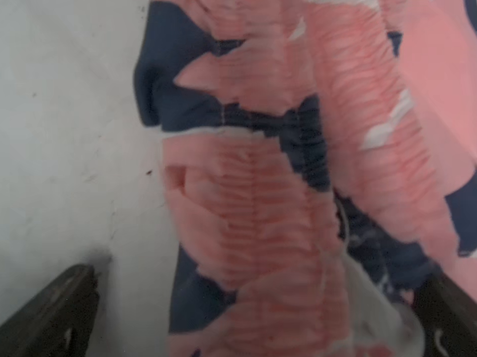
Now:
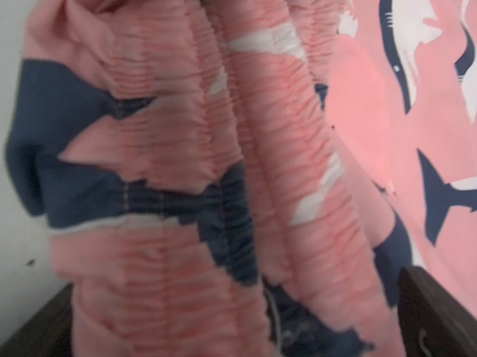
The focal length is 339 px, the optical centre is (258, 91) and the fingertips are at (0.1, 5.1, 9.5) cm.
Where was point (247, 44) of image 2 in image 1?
out of view
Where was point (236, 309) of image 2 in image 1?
[311, 208]
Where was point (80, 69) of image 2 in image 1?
[190, 14]
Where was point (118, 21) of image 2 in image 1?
out of view
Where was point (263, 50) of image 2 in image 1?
[339, 2]
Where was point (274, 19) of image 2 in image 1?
out of view
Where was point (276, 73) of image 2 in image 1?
[350, 21]
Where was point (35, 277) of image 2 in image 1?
[152, 183]
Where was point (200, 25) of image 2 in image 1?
out of view
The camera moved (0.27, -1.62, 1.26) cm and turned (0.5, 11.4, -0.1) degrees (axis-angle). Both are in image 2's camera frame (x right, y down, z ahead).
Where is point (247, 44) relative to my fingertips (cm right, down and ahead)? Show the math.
In image 1: out of view, so can't triangulate
Estimated depth ≈ 9.1 cm
Right of the camera = (x - centre x) × depth / focal length = (247 - 258) × 9.1 / 339 = -0.3 cm
Down from the camera = (y - centre y) × depth / focal length = (44 - 91) × 9.1 / 339 = -1.3 cm
From the fingertips = (right, down, depth) - fingertips = (-0.3, -1.3, 9.1) - (0.1, 5.1, 9.5) = (-0.4, -6.4, -0.4) cm
Between the fingers? no
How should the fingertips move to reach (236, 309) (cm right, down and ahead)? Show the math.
In image 1: (311, 208)
Lens distortion: small
Without the rotation = (311, 208) rotated by (-0.5, -11.4, 0.1) degrees = (243, 210)
Shift in y = 210 - 309 = -99 px
Pixels from centre = 210 - 91 = 119 px
Depth = (focal length × move down - pixels from centre × move ahead) / shift = (339 × (-1.62) - 119 × 1.26) / (-99) = (-549.18 - 149.94) / (-99) = -699.12 / (-99) = 7.1 cm
Right of the camera ≈ -0.5 cm
Down from the camera ≈ 4.3 cm
From the fingertips = (right, down, depth) - fingertips = (-0.5, 4.3, 7.1) - (0.1, 5.1, 9.5) = (-0.6, -0.8, -2.4) cm
Between the fingers? no
